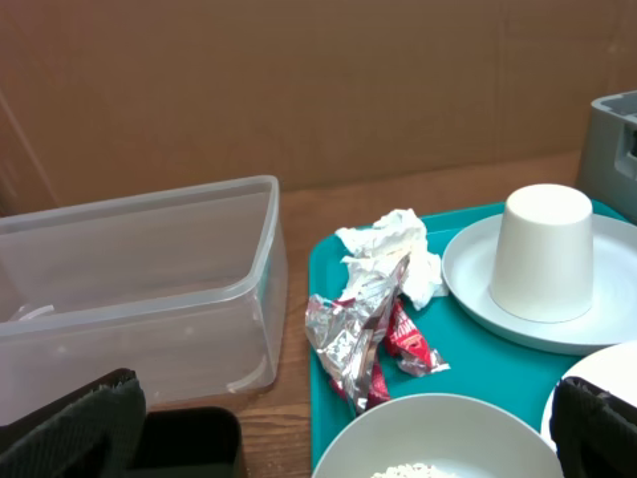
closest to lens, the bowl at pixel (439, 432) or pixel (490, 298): bowl at pixel (439, 432)
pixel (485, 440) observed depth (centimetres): 21.5
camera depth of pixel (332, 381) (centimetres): 27.6
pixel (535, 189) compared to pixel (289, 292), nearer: pixel (535, 189)
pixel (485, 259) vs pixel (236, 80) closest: pixel (485, 259)
